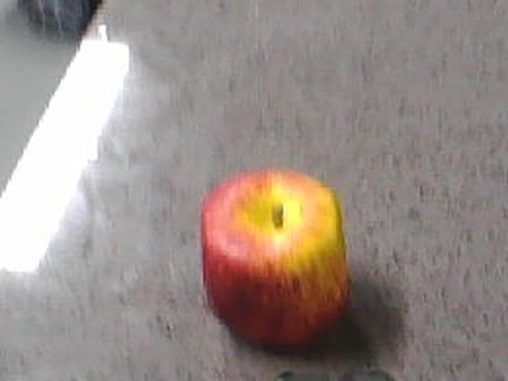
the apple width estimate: 6.2 cm
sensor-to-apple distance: 40.1 cm
